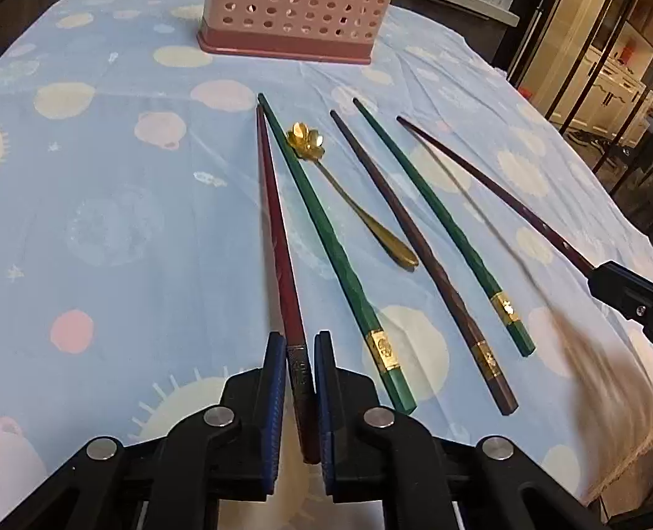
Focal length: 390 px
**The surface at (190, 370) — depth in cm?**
13.8 cm

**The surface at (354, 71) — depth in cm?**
35.1 cm

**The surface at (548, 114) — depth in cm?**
103.0 cm

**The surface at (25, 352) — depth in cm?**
11.7 cm

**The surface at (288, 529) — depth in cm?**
11.1 cm

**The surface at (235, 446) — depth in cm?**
7.3 cm

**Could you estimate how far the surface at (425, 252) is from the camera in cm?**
20.9 cm

